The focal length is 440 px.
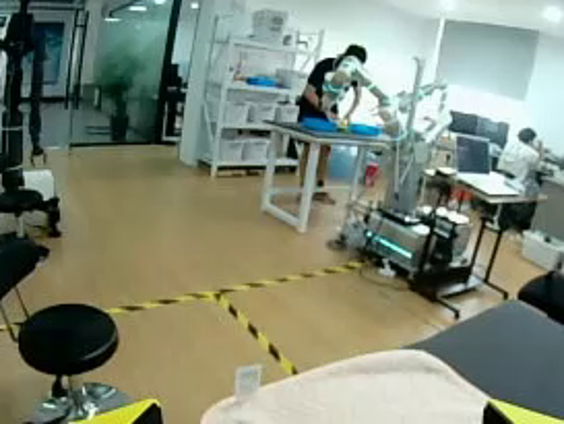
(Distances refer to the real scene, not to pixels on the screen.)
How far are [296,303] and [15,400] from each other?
1388 mm

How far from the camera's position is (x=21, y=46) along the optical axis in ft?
6.803

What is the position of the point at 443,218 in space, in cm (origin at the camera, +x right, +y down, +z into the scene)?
(98.1, 3.1, 255.0)

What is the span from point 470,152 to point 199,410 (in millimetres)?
1812

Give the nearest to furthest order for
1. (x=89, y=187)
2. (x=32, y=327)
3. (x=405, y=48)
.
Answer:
(x=32, y=327), (x=89, y=187), (x=405, y=48)

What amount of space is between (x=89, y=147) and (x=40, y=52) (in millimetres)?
2476

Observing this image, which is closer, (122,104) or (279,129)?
(279,129)

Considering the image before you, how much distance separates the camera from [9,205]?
6.925 ft

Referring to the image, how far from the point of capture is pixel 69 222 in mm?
2670

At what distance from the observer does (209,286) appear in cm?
218.9

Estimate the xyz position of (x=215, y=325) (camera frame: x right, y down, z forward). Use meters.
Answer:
(-0.295, 0.496, 1.868)

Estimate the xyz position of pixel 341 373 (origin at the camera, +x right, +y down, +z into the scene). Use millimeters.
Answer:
(71, 196, 503)

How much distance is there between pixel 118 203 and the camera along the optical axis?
3.094m

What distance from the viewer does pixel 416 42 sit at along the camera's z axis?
14.936 ft

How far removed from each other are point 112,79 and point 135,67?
28.6 centimetres

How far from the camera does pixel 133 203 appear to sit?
3.145 m

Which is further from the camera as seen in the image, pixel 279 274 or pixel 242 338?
pixel 279 274

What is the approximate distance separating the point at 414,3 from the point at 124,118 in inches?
132.47

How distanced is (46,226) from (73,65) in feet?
8.032

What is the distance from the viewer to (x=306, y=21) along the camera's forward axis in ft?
13.082

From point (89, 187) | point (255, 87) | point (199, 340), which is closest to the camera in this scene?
point (199, 340)

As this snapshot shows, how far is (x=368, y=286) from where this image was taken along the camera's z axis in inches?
95.00

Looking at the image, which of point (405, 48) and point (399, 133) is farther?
point (405, 48)
